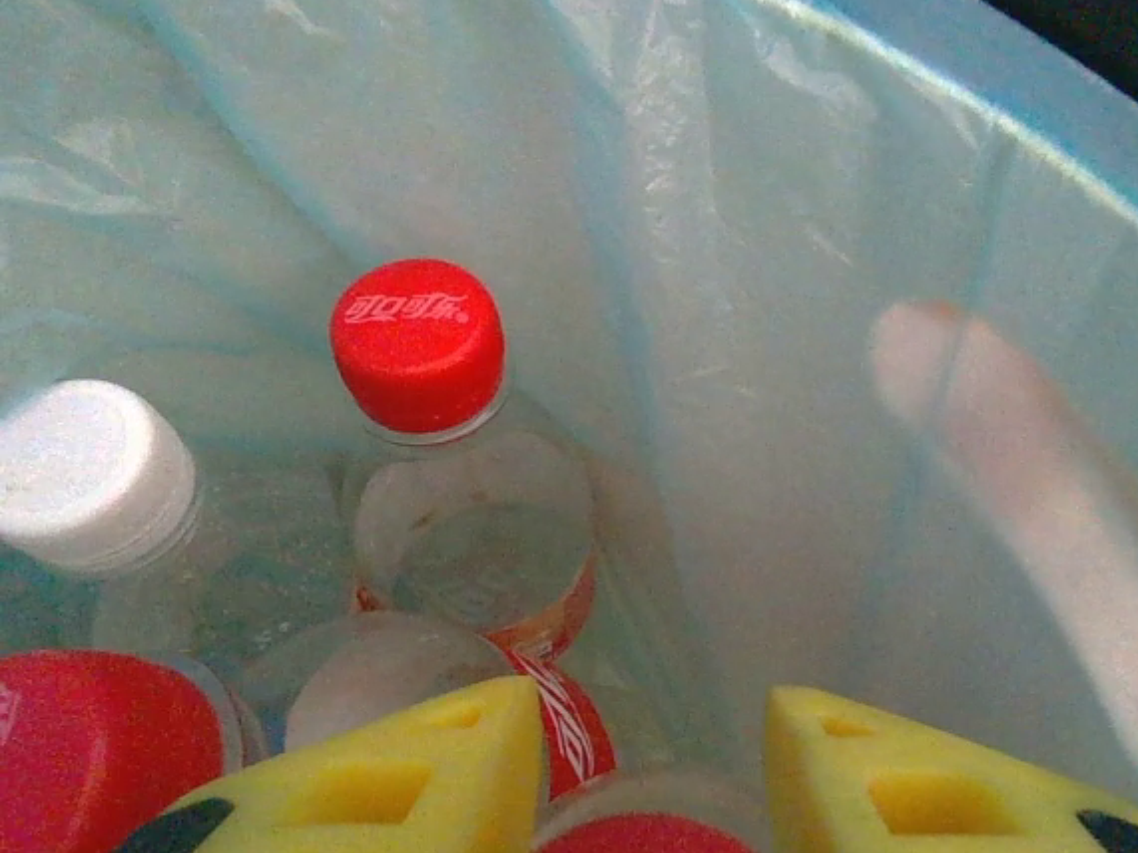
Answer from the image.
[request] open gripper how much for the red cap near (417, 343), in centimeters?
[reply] 2.9 cm
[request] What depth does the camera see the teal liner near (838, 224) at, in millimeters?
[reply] 133 mm
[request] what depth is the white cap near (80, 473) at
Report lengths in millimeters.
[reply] 132 mm
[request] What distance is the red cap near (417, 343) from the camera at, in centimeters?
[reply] 13.4 cm
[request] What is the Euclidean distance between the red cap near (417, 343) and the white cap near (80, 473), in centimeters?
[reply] 6.2 cm
